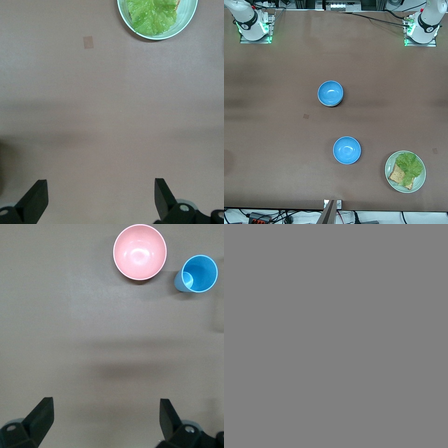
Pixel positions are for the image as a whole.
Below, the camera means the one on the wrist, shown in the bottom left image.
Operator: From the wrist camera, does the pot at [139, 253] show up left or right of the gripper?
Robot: Right, no doubt.
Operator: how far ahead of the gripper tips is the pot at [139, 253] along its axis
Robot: The pot at [139, 253] is 35.3 cm ahead.
